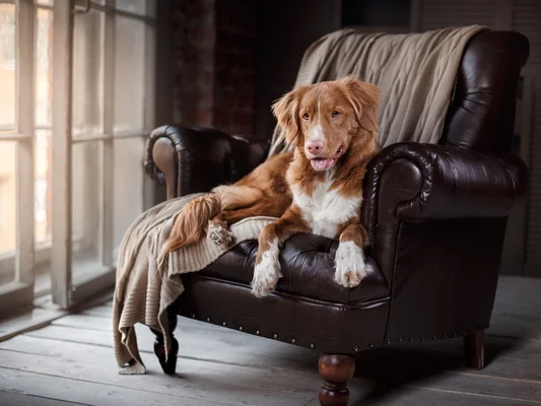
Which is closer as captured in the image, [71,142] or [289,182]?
[289,182]

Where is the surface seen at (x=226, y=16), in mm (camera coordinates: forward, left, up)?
(4439, 240, 1025)

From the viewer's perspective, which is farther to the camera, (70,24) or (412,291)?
(70,24)

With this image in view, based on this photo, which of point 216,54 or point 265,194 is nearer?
point 265,194

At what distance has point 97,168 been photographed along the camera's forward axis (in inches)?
148

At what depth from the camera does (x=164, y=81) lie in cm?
435

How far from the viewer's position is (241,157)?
316 centimetres

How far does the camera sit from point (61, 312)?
11.1 ft

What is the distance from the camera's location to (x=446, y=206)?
7.58 ft

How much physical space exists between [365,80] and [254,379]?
1.23 meters

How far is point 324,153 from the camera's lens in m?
2.32

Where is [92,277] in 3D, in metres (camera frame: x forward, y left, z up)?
(3.72, 0.82, -0.34)

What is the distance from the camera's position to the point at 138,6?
409 cm

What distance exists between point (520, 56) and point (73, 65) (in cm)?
185

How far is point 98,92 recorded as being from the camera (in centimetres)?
376

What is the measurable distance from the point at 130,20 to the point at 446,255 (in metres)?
2.22

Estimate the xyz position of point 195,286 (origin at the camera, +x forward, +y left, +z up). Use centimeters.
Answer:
(256, 24, -27)

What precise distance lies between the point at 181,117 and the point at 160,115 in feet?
0.45

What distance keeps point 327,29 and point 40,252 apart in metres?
2.01

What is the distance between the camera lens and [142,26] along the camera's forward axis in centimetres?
414

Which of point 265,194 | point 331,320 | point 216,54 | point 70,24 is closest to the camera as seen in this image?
point 331,320

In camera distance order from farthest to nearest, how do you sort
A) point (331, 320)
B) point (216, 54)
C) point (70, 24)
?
point (216, 54), point (70, 24), point (331, 320)

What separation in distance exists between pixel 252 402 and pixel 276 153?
1069 mm
